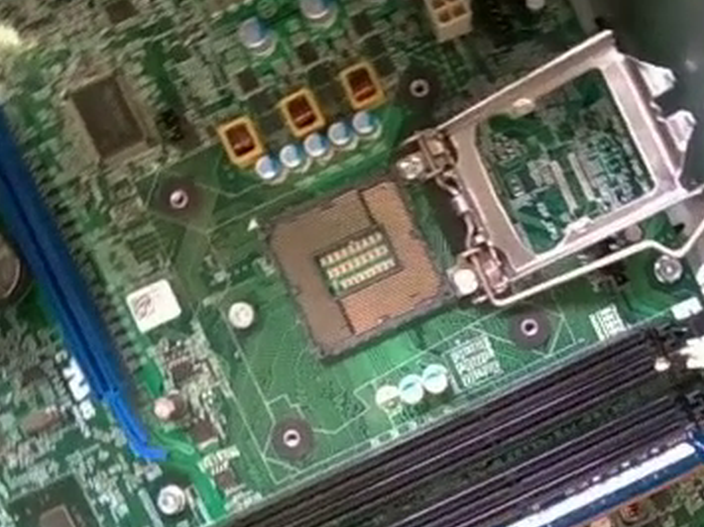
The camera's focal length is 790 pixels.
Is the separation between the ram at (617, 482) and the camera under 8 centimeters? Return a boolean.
false

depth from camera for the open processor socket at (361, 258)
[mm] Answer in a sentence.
The distance between the lens and the open processor socket at (361, 258) is 225 millimeters.

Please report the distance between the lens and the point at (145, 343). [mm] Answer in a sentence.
The range from the camera to the point at (145, 343) is 231 millimeters.

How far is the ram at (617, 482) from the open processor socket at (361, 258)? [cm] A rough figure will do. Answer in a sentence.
From the ram at (617, 482) to the open processor socket at (361, 258) it is 9 centimeters.

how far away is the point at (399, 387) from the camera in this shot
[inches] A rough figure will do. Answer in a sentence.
The point at (399, 387) appears at a camera distance of 9 inches.

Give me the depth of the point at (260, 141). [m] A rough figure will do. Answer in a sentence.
The distance between the lens and the point at (260, 141) is 0.22 meters.

